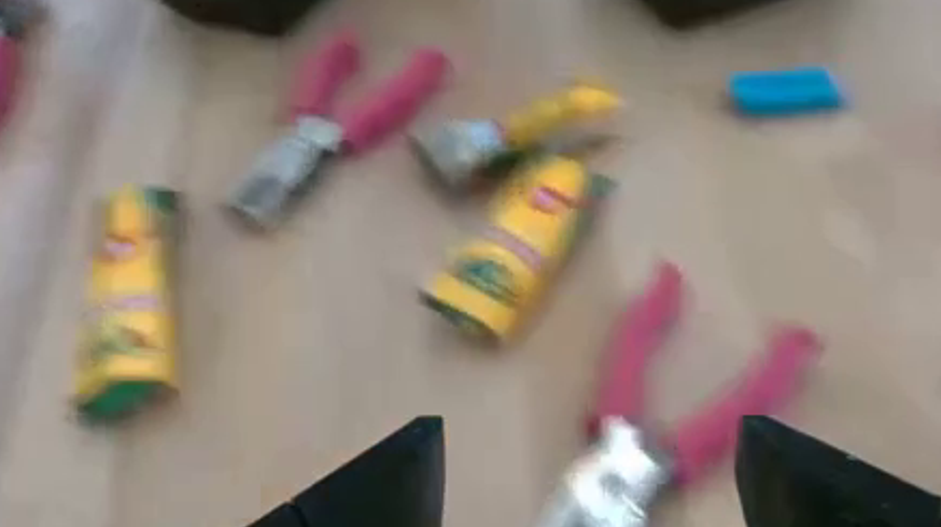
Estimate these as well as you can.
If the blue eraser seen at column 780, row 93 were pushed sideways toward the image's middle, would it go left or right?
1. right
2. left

2

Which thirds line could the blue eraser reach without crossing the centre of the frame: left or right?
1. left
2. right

2

